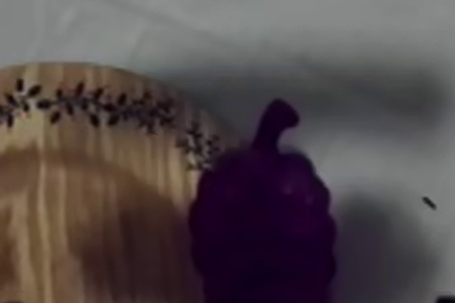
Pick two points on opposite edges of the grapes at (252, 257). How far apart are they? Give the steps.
True size: about 5.9 cm
Opposite edges: (197, 268), (335, 242)
Apparent size = sqrt((335 - 197)^2 + (268 - 242)^2) = 140 px
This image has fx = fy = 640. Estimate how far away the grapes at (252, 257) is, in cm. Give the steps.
Depth = focal length * true size / apparent size = 640 * 5.9 / 140 = 27.0 cm
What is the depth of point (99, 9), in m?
0.338
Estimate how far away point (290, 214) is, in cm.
25.7
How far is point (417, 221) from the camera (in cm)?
31.2
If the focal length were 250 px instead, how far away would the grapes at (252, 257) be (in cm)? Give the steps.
Depth = focal length * true size / apparent size = 250 * 5.9 / 140 = 10.5 cm
